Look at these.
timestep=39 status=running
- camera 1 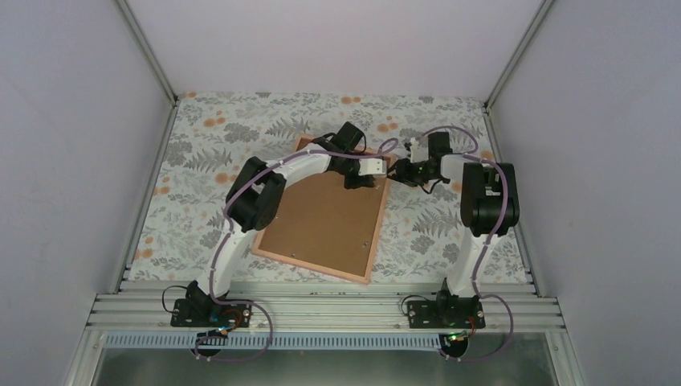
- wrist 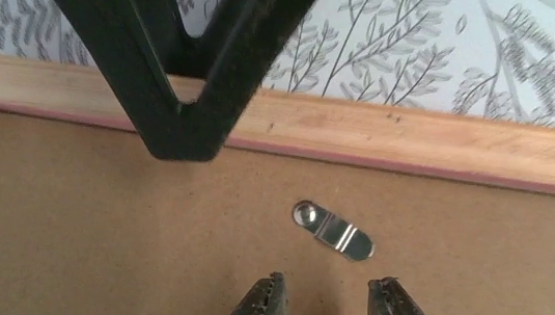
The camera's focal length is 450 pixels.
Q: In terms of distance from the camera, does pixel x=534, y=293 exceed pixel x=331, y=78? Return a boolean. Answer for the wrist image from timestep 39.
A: false
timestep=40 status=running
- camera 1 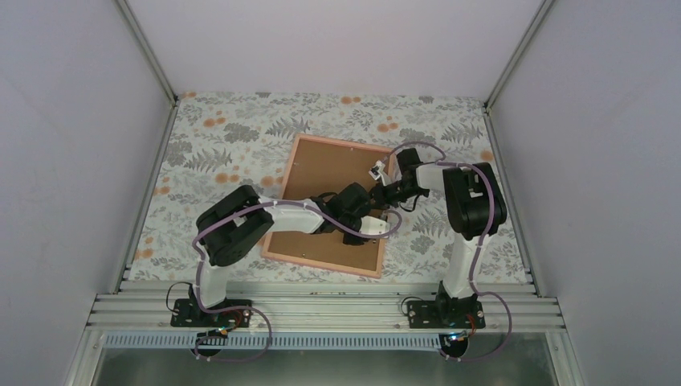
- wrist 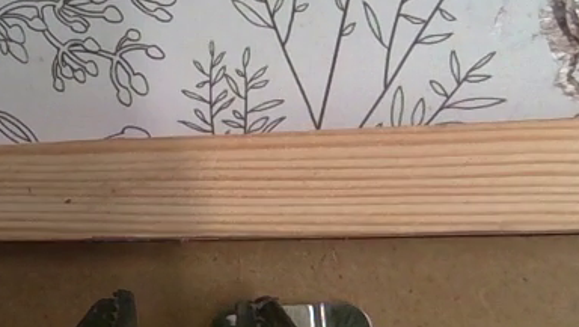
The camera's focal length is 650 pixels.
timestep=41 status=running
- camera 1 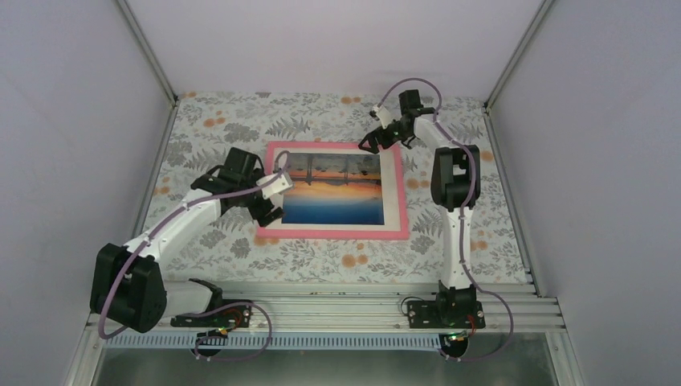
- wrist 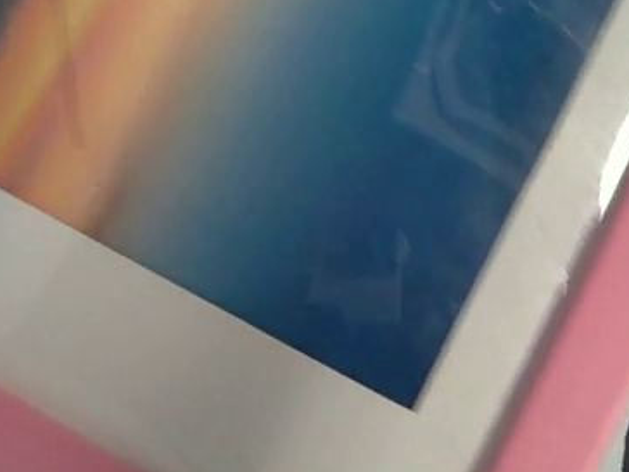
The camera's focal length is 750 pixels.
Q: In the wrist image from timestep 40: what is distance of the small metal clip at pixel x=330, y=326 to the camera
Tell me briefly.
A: Looks like 10.3 cm.
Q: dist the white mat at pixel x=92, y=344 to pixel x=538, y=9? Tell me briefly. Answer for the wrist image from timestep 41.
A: Approximately 15.3 cm.
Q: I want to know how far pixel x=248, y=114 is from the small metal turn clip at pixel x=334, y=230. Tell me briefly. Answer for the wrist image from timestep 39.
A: Around 4.1 cm, point to point.
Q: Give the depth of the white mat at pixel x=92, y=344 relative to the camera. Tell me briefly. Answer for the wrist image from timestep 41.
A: That's 20.8 cm.
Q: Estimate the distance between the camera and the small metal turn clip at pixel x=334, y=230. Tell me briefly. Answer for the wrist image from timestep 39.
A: It's about 12.0 cm away.
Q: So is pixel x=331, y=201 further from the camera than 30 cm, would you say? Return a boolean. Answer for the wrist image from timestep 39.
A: false
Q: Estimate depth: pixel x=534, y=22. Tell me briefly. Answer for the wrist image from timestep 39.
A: Somewhere near 13.4 cm.
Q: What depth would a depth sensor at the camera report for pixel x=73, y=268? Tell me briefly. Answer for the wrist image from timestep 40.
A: Maybe 10.7 cm.
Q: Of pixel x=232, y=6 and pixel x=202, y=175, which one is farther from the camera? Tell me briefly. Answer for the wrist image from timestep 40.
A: Pixel x=232, y=6 lies farther out.
